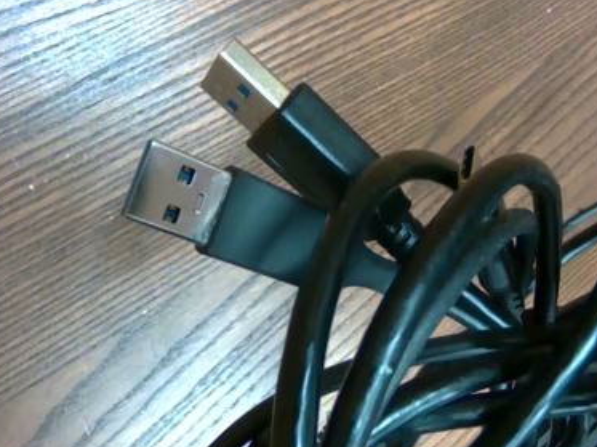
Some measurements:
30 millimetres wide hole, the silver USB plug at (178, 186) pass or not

Yes.

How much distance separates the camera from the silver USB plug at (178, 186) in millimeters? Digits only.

74

